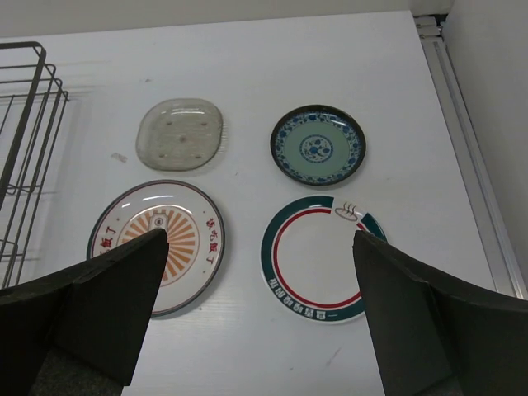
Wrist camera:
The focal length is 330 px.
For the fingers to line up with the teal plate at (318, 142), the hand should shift 80 mm right.
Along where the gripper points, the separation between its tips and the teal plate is 330 mm.
